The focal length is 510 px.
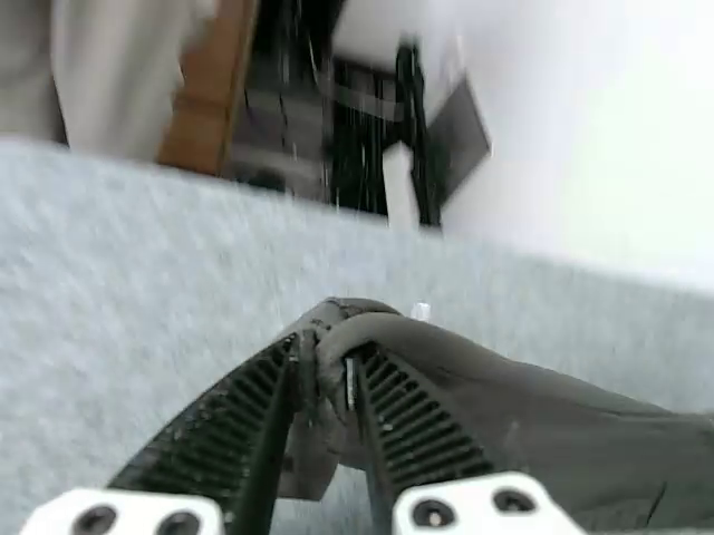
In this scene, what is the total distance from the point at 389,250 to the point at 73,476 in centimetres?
31.1

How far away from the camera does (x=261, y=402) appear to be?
10.1cm

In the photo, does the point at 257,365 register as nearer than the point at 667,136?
Yes

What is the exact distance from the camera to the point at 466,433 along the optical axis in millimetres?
91

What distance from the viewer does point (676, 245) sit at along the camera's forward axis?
0.66 metres

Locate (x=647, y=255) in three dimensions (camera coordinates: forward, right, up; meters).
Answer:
(0.702, 0.418, 0.008)

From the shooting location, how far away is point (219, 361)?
0.38 meters

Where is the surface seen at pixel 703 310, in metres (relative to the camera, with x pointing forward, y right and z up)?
(0.572, 0.405, -0.055)

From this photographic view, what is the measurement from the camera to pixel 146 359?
367 millimetres

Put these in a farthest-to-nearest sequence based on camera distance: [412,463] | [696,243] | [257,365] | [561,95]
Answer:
[561,95], [696,243], [257,365], [412,463]

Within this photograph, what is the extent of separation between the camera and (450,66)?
1110 millimetres

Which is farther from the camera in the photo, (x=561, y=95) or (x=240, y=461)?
(x=561, y=95)

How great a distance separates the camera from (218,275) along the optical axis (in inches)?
16.60

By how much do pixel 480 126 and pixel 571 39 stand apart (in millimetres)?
227

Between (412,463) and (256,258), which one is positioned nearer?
(412,463)

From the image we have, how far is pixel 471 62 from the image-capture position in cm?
104.8

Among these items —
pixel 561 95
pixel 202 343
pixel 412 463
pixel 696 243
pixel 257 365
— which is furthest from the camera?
pixel 561 95

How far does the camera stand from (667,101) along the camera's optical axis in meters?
0.68

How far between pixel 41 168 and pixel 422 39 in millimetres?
995

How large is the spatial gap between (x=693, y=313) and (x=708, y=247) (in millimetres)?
114

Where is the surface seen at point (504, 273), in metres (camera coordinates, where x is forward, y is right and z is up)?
(0.515, 0.163, -0.012)

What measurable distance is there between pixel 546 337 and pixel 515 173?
51.0 centimetres

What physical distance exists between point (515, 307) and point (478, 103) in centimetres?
65.4
